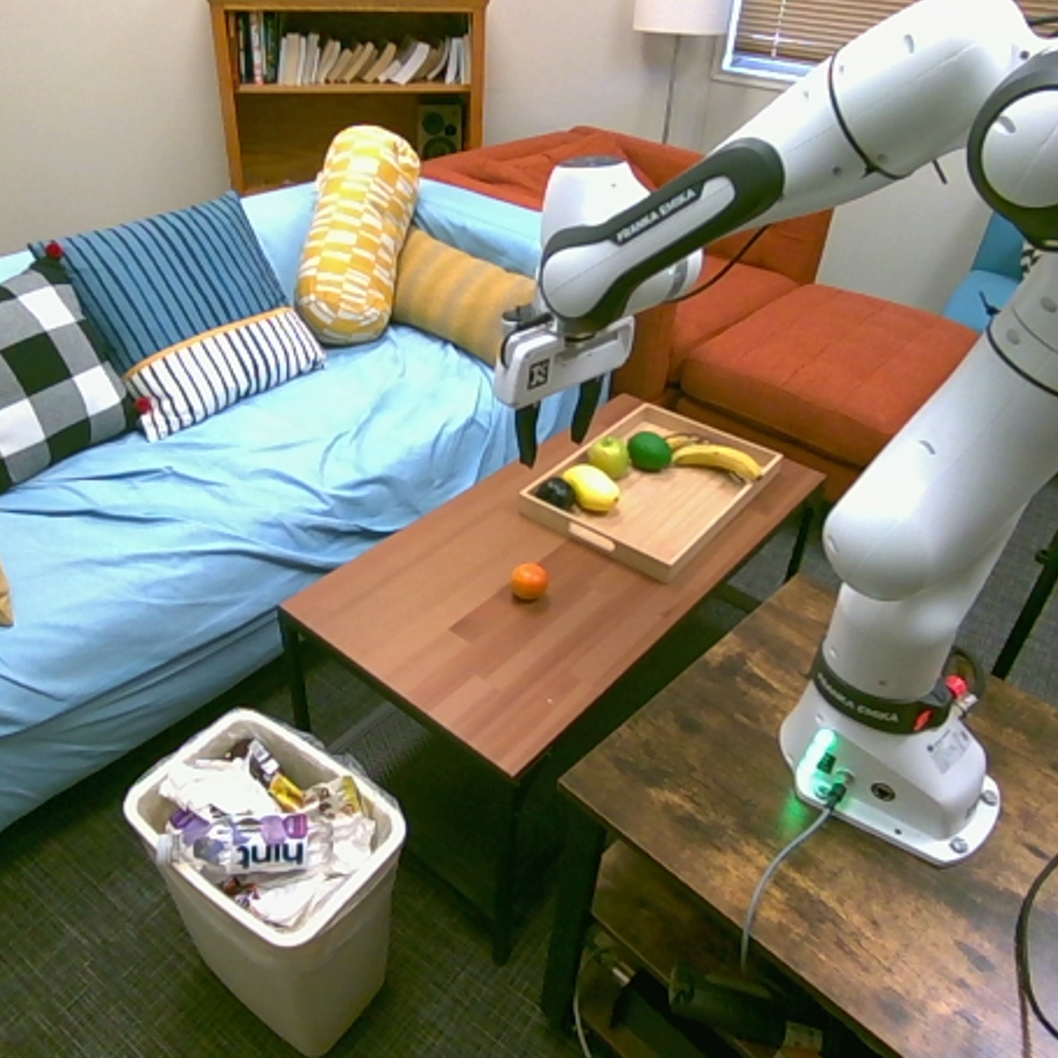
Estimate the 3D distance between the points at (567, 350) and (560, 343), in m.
0.022
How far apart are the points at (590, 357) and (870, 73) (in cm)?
45.2
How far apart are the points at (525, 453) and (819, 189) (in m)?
0.468
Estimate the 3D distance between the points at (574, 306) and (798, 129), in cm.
23.8
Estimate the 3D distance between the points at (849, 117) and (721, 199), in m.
0.107
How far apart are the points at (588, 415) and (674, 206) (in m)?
0.393
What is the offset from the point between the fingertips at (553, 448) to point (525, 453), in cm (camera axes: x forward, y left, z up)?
-3.3, 3.7, -0.7
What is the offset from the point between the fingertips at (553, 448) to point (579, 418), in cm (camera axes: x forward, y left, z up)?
0.5, -3.2, 3.8
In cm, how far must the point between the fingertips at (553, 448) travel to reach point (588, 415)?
5.9
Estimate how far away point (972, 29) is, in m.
0.627
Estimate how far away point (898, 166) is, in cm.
71.5
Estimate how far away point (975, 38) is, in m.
0.628
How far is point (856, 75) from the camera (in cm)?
67.9
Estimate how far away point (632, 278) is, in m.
0.822
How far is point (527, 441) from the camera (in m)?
1.090
